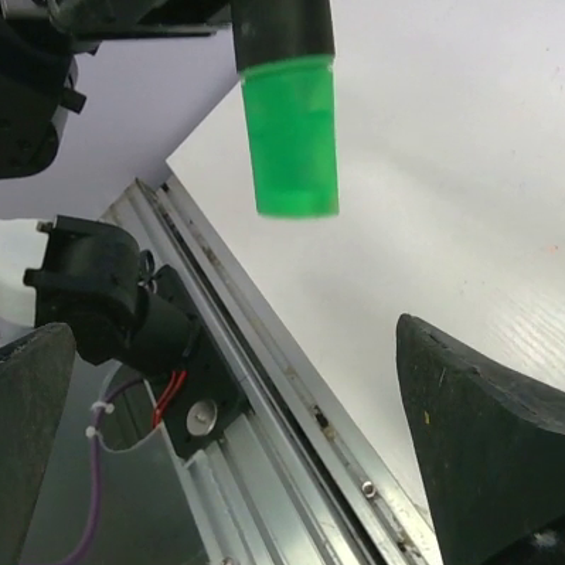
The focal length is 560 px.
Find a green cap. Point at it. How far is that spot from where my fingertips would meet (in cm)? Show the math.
Where the fingertips would meet: at (232, 334), depth ≈ 14.9 cm
Green cap: at (288, 94), depth ≈ 11.4 cm
Ahead = object depth - fingertip depth = 11.4 - 14.9 = -3.5 cm
Right of the fingertips ≈ 1.3 cm
Down from the fingertips ≈ -5.3 cm
Straight-line distance = √(ahead² + right² + down²) = √((-3.5)² + 1.3² + (-5.3)²) = 6.5 cm
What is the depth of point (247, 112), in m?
0.123
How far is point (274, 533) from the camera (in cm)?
34.2
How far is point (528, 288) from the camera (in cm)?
32.0
